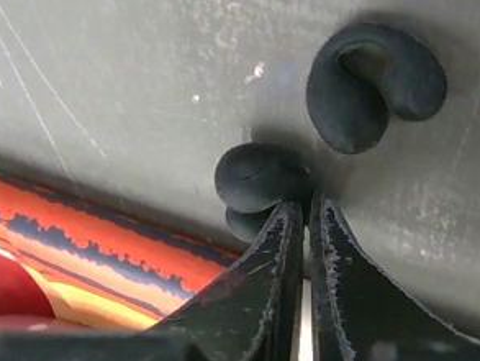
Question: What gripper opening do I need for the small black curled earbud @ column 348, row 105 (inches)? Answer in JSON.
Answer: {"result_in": 1.0}

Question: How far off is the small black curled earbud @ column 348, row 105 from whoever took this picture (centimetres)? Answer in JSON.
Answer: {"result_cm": 12.0}

